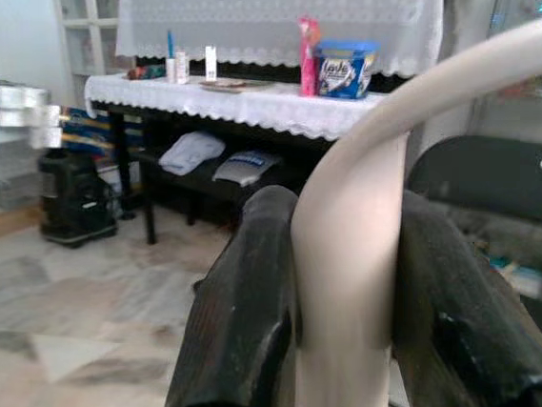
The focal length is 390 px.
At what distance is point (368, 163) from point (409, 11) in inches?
48.40

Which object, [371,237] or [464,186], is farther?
[464,186]

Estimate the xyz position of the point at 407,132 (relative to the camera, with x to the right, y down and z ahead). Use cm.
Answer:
(2.3, -1.2, 6.5)

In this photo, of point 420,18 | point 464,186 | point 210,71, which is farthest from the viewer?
point 210,71

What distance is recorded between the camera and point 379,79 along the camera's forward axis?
1.221 metres

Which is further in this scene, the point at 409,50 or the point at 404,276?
the point at 409,50

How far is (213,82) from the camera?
52.70 inches

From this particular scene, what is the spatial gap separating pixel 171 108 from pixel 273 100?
440 millimetres

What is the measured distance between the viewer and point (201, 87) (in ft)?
4.304

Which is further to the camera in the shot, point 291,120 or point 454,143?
point 291,120

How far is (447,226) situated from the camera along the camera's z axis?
0.231 ft

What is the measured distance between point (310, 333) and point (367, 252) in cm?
2.2

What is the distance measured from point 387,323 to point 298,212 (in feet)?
0.094

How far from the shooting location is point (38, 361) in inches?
42.66

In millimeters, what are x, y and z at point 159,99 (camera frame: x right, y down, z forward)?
(-413, -389, 1424)

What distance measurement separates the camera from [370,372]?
0.261 feet

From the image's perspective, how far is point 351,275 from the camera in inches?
2.74

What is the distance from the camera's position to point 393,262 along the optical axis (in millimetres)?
71

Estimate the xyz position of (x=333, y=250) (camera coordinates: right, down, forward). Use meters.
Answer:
(0.011, 0.008, 0.068)

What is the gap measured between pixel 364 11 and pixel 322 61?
230mm

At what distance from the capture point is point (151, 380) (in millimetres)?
1030

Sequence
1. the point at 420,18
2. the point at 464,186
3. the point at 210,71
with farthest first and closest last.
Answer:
the point at 210,71 → the point at 420,18 → the point at 464,186

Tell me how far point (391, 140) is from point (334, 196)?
0.52 inches
